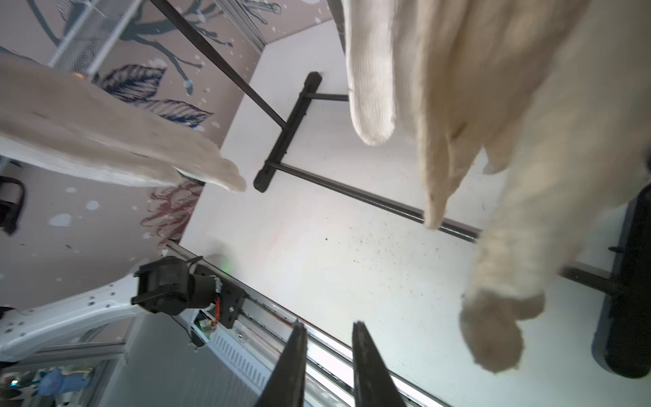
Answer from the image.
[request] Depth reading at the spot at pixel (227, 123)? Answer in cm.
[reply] 82.7
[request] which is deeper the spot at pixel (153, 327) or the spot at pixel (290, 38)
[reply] spot at pixel (290, 38)
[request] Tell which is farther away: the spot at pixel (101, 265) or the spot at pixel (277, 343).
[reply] spot at pixel (101, 265)
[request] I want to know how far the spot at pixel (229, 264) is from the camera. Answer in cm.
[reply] 53.9
